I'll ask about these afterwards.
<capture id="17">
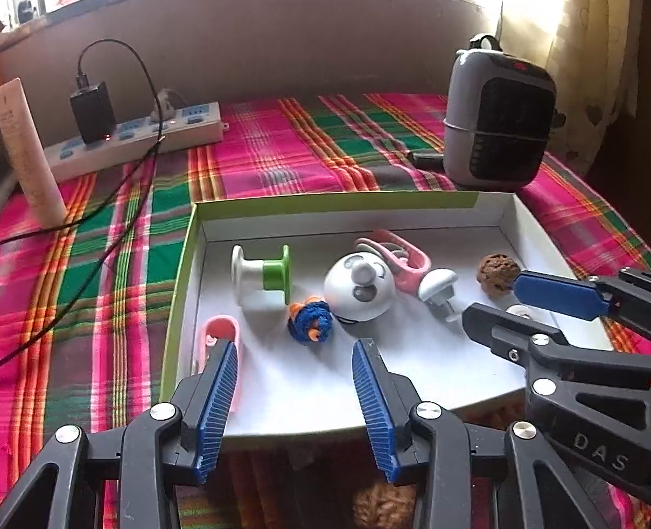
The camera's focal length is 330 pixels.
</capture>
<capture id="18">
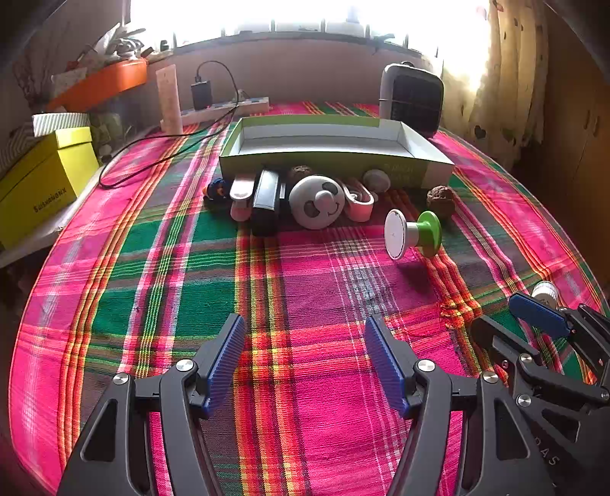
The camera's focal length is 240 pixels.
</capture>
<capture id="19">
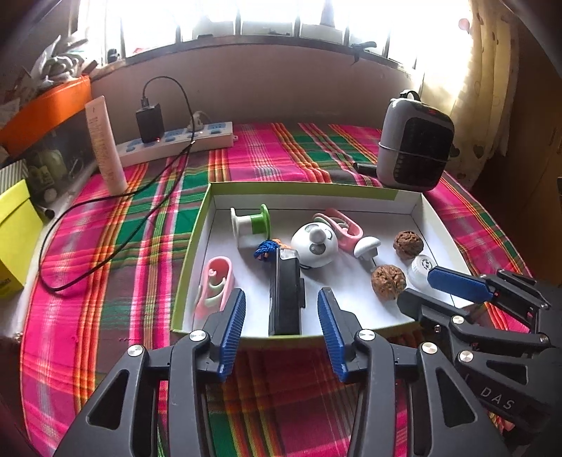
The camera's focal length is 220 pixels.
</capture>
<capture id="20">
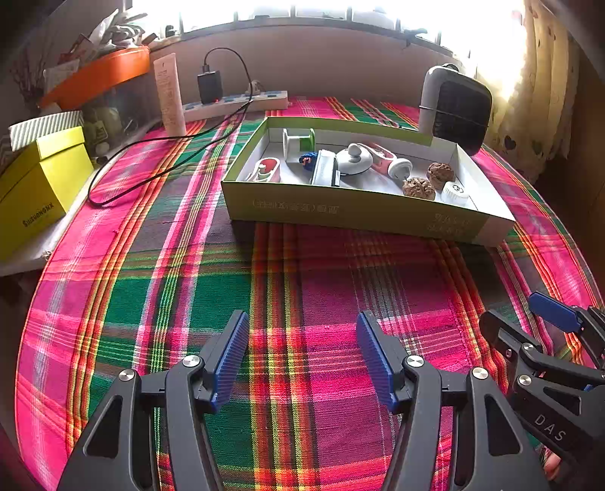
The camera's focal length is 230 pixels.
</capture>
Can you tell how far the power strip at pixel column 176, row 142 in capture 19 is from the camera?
31.0 cm from the camera.

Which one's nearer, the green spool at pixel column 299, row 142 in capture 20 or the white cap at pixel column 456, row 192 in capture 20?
The white cap.

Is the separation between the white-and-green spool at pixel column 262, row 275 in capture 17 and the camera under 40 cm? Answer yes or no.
yes

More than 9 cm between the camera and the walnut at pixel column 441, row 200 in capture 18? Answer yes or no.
yes

